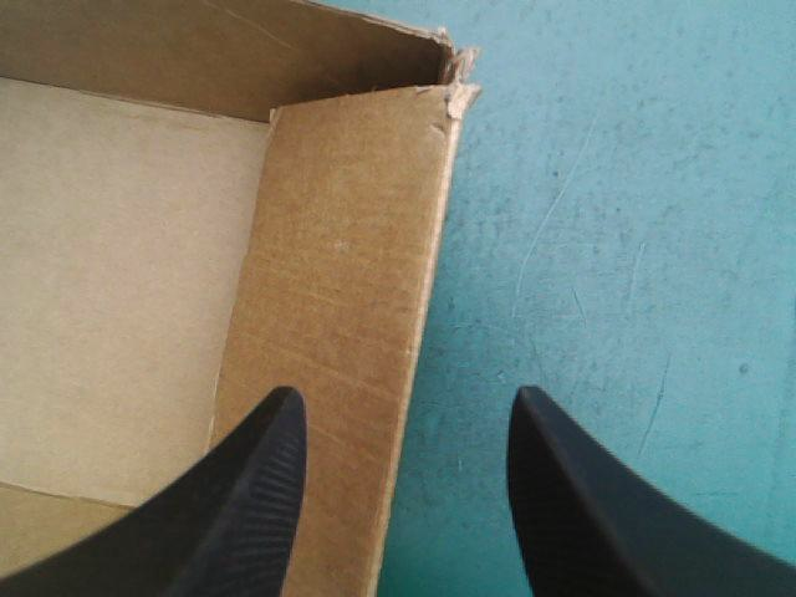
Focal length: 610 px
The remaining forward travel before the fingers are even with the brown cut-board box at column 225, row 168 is 17.0 cm.
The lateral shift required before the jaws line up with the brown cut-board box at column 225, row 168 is 7.8 cm left.
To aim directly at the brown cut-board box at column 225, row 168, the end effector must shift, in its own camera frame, up.
